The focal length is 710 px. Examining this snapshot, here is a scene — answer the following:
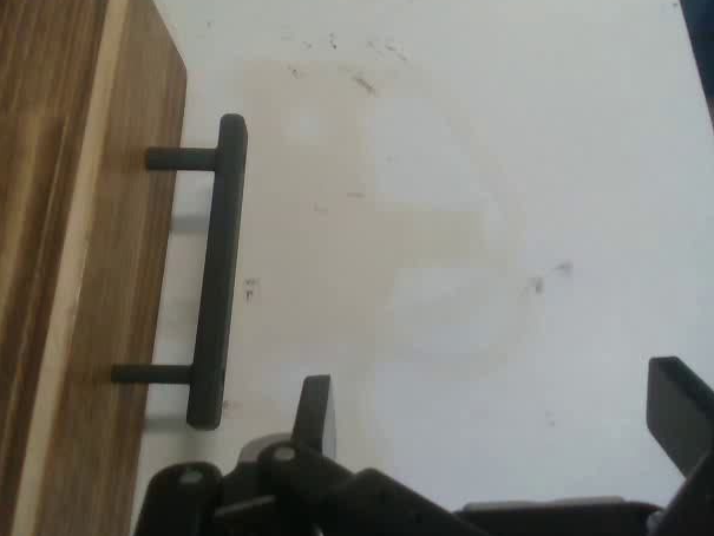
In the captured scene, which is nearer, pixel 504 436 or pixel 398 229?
pixel 504 436

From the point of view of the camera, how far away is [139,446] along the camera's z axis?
0.408 metres

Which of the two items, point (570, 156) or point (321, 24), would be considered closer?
point (570, 156)

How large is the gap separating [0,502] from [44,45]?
8.48 inches

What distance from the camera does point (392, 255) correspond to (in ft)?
1.465

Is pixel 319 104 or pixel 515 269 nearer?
pixel 515 269

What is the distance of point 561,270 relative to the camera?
0.437 meters

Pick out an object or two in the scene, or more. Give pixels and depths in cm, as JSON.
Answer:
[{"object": "black handle", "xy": [217, 275], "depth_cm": 39.0}]

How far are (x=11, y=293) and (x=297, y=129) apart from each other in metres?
0.232

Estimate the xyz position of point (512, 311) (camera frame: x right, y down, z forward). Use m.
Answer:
(0.094, 0.026, 0.429)

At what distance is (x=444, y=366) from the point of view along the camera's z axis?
16.52 inches

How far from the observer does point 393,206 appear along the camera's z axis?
45.9cm

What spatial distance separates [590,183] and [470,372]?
0.147m

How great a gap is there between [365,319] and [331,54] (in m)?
0.196

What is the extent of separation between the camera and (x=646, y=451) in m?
0.396

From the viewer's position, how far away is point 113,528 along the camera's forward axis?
1.210ft

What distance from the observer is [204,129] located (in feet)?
1.599

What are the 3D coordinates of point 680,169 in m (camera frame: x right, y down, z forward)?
(0.205, -0.063, 0.457)
